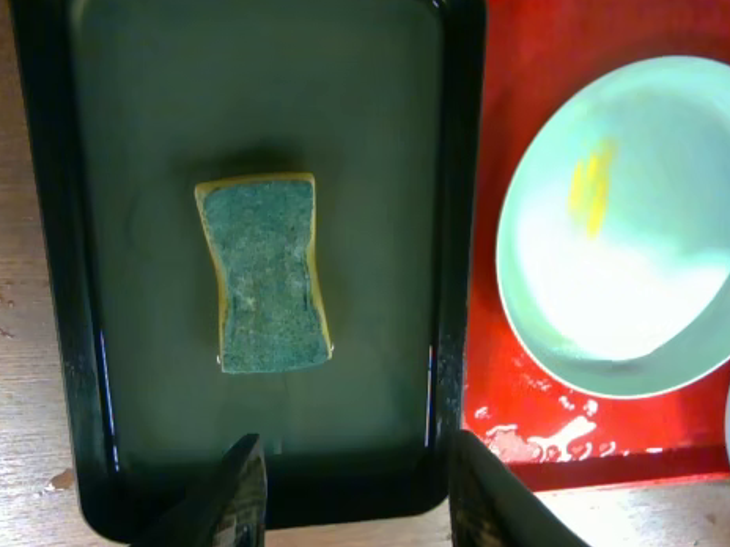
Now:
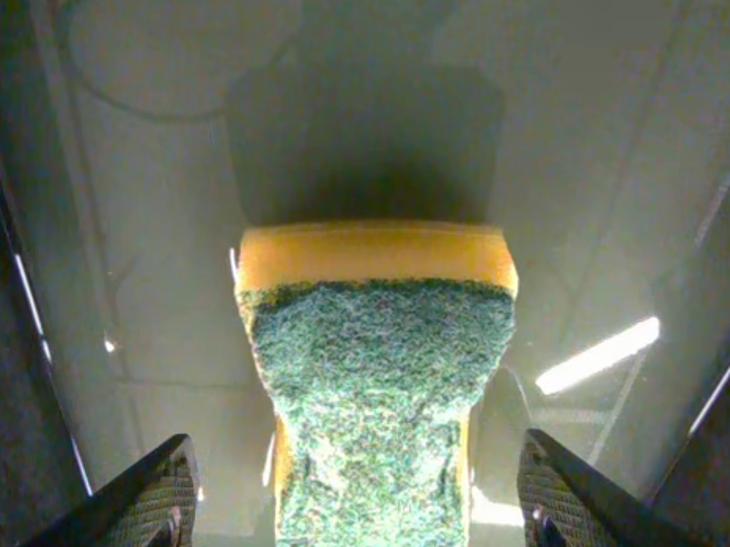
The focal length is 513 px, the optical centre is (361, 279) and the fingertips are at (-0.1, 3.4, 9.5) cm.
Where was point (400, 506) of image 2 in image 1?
[284, 310]
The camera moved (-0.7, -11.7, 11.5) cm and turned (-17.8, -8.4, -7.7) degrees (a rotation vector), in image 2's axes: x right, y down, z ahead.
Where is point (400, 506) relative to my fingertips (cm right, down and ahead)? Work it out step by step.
In image 1: (284, 310)
Lens distortion: small
With the camera's turn undone = (284, 310) rotated by (17.8, 8.4, 7.7) degrees = (366, 143)
Shift in y = 143 − 506 = -363 px
Pixels from centre = 143 − 279 = -136 px
Depth = (focal length × move down − pixels from centre × move ahead) ÷ shift = (513 × (-11.7) − (-136) × 11.5) ÷ (-363) = (-6002.1 − (-1564)) ÷ (-363) = -4438.1 ÷ (-363) = 12.2 cm
Right of the camera = (x − centre x) × depth ÷ focal length = (400 − 361) × 12.2 ÷ 513 = 0.9 cm
Down from the camera = (y − centre y) × depth ÷ focal length = (506 − 279) × 12.2 ÷ 513 = 5.4 cm
Offset = (right, down, depth) − fingertips = (0.9, 5.4, 12.2) − (-0.1, 3.4, 9.5) = (1.0, 2.0, 2.7) cm
Would closing now pinch that exact spot? no
